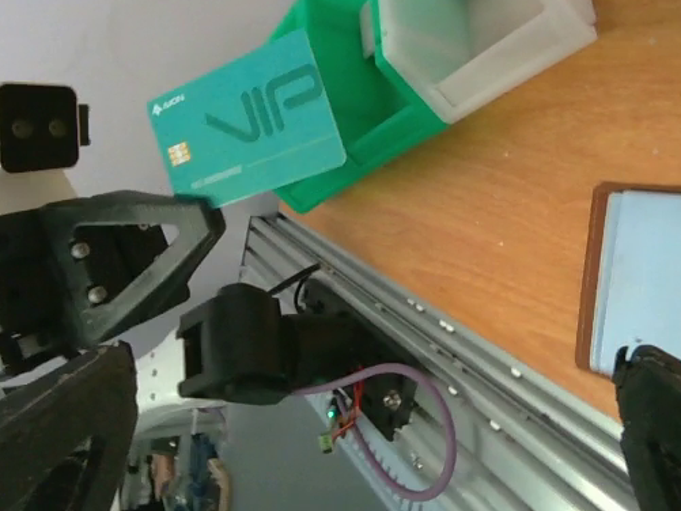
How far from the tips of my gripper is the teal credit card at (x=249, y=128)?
13.9 cm

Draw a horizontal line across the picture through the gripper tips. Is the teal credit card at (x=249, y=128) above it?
yes

